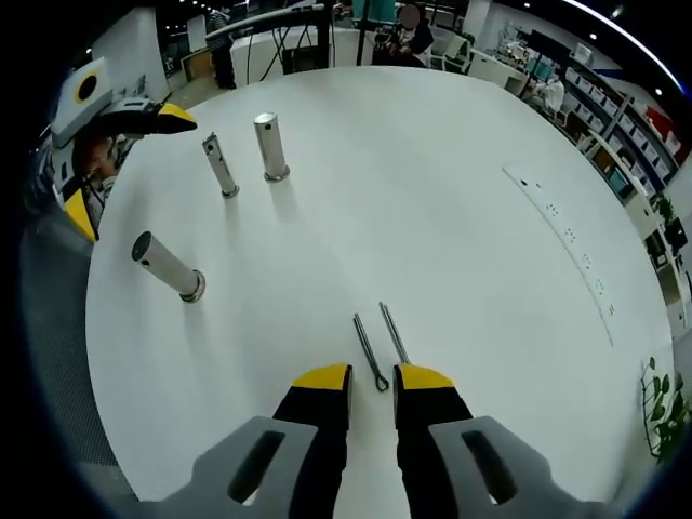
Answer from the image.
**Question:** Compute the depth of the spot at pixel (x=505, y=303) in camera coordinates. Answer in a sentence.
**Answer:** From the viewpoint of this photo, the spot at pixel (x=505, y=303) is 15.8 cm away.

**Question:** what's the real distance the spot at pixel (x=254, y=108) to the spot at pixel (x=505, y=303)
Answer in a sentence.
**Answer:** As the crow flies, the spot at pixel (x=254, y=108) to the spot at pixel (x=505, y=303) is 41.7 cm.

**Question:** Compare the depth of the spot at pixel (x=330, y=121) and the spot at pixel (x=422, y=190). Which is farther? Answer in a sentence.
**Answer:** Between the spot at pixel (x=330, y=121) and the spot at pixel (x=422, y=190), the more distant from the lens is the spot at pixel (x=330, y=121).

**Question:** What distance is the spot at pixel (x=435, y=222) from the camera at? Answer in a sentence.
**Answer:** The distance between the lens and the spot at pixel (x=435, y=222) is 18.8 cm.

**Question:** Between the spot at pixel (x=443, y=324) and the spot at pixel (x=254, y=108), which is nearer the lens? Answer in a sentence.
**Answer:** Checking the spot at pixel (x=254, y=108) against the spot at pixel (x=443, y=324), the one with less depth is the spot at pixel (x=443, y=324).

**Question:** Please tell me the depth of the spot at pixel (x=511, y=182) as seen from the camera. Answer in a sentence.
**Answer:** Looking through the camera, the spot at pixel (x=511, y=182) is about 23.5 cm away.

